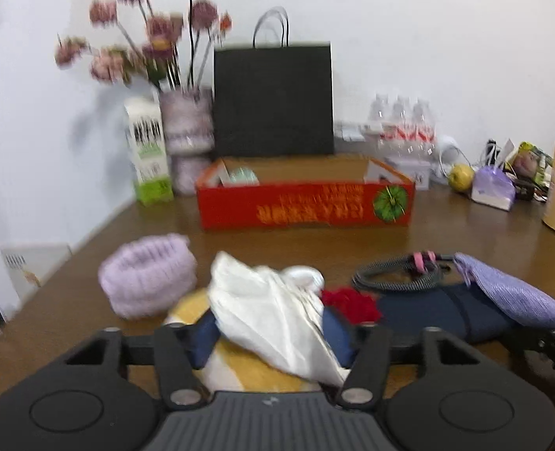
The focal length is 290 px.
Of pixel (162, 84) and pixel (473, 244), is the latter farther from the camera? No.
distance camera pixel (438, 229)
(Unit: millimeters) 416
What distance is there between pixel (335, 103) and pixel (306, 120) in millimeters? 156
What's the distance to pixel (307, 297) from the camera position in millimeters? 144
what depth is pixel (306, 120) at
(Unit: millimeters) 597
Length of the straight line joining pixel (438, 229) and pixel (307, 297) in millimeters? 364
